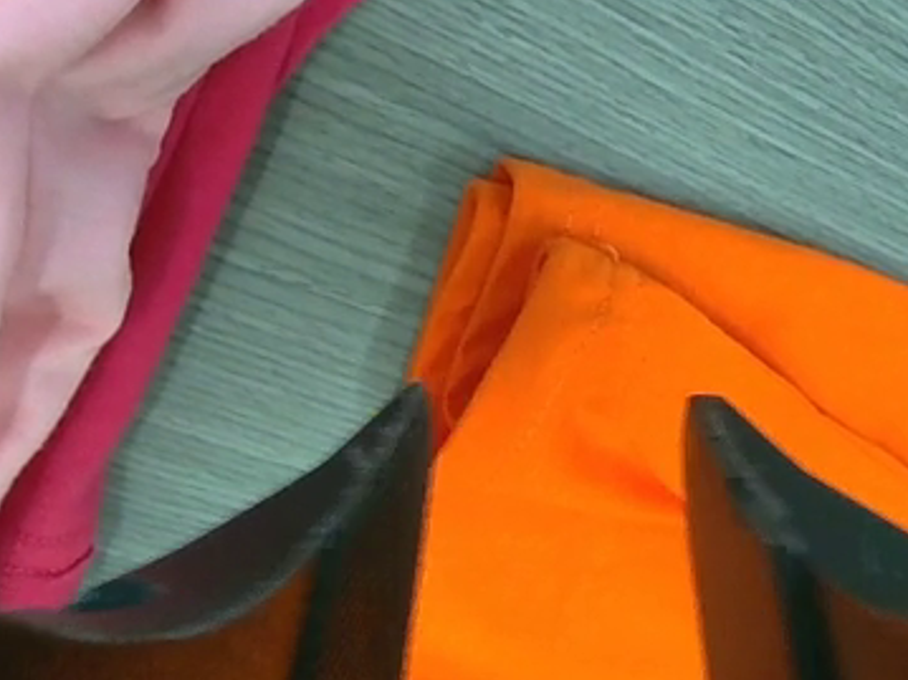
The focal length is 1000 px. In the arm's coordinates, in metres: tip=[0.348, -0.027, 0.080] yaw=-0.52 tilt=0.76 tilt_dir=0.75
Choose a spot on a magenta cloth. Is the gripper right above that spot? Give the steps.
Magenta cloth: at (31, 562)
Going straight down, the gripper lands at: (492, 339)
Offset right in the image ≈ -0.088 m
Offset up in the image ≈ -0.036 m
Image right, in the arm's axes = (cos(yaw), sin(yaw)) = (cos(-0.52), sin(-0.52)) = (0.868, -0.497)
Image up, in the arm's axes = (-sin(yaw), cos(yaw)) = (0.497, 0.868)
Move = offset right * image right + offset up * image up = -0.088 * (0.868, -0.497) + (-0.036) * (0.497, 0.868) = (-0.094, 0.012) m
Target = tip + move = (0.348, -0.027) + (-0.094, 0.012) = (0.254, -0.015) m
Distance to move = sqrt((-0.094)^2 + 0.012^2) = 0.095 m
Lined up (within 0.02 m)? 0.095 >= 0.02, so no
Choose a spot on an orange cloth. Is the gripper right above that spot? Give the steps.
Orange cloth: at (593, 309)
Going straight down, the gripper lands at: (492, 339)
Offset right in the image ≈ 0.018 m
Offset up in the image ≈ 0.006 m
Image right, in the arm's axes = (cos(yaw), sin(yaw)) = (cos(-0.52), sin(-0.52)) = (0.868, -0.497)
Image up, in the arm's axes = (-sin(yaw), cos(yaw)) = (0.497, 0.868)
Move = offset right * image right + offset up * image up = 0.018 * (0.868, -0.497) + 0.006 * (0.497, 0.868) = (0.019, -0.004) m
Target = tip + move = (0.348, -0.027) + (0.019, -0.004) = (0.367, -0.031) m
Distance to move = sqrt(0.019^2 + (-0.004)^2) = 0.019 m
Lined up (within 0.02 m)? 0.019 < 0.02, so yes
